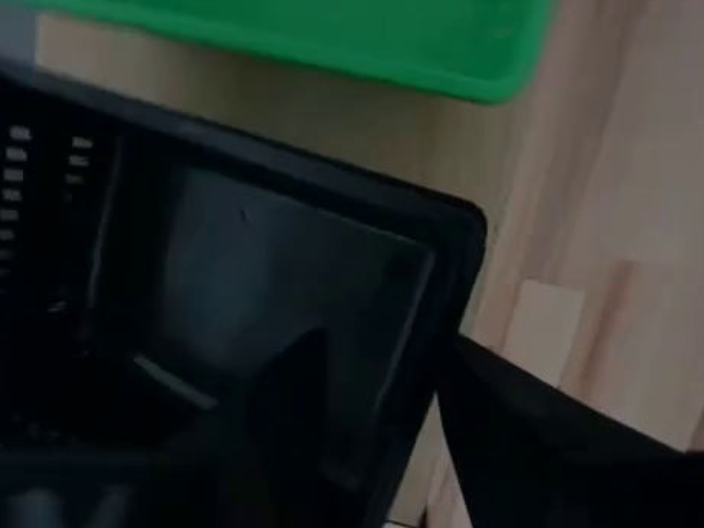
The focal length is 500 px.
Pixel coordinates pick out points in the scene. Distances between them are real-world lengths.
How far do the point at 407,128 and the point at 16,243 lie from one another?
13.7cm

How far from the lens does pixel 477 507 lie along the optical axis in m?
0.08

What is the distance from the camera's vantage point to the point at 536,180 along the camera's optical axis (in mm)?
316

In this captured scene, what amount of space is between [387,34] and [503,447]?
14.2 centimetres

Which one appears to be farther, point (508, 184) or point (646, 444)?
point (508, 184)

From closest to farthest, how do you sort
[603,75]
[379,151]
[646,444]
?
[646,444] < [379,151] < [603,75]

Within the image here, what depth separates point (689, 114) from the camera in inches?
11.70

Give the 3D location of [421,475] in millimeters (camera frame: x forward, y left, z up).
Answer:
(367, -51, -157)

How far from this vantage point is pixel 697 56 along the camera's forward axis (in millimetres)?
291

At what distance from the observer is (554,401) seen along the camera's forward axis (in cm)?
7.3

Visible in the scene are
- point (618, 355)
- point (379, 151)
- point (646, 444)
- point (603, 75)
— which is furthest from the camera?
point (618, 355)

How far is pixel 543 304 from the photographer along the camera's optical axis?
330 mm

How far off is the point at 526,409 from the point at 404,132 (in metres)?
0.13

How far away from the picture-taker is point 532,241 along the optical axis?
323 mm

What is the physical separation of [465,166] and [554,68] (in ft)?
0.56

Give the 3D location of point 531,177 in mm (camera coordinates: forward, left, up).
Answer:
(316, -113, 55)

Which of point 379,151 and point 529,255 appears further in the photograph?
point 529,255

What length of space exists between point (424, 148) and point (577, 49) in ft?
0.60

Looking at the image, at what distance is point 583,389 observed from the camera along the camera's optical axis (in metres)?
0.34

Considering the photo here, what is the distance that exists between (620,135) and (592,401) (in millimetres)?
175

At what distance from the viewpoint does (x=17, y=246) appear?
16.0 cm

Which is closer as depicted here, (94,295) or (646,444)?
(646,444)

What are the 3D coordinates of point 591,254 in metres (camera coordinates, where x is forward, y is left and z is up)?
(0.320, -0.153, 0.006)
